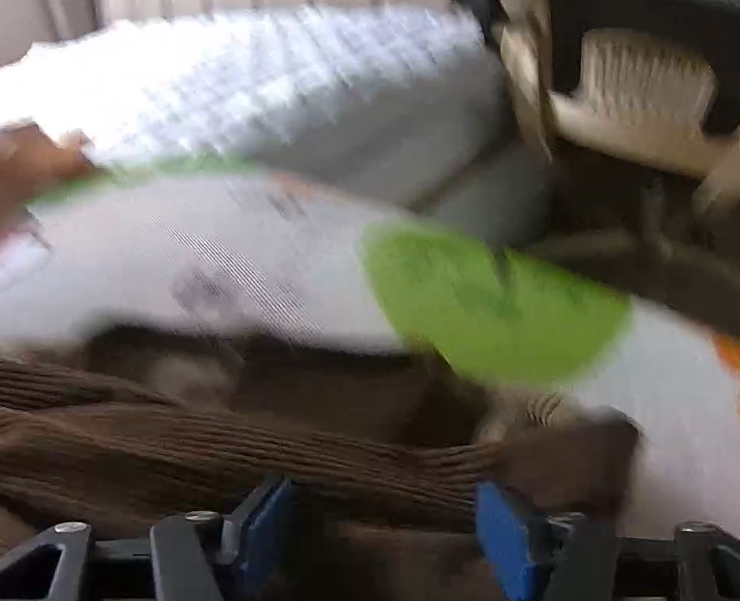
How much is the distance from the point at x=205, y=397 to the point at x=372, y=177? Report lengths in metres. approximately 0.527 m
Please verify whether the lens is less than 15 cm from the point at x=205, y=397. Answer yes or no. no
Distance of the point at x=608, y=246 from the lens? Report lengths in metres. approximately 1.083 m
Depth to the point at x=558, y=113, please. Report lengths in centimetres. approximately 82.7 cm
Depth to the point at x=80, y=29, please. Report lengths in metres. approximately 2.284 m
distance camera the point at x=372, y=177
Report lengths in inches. approximately 27.0 in
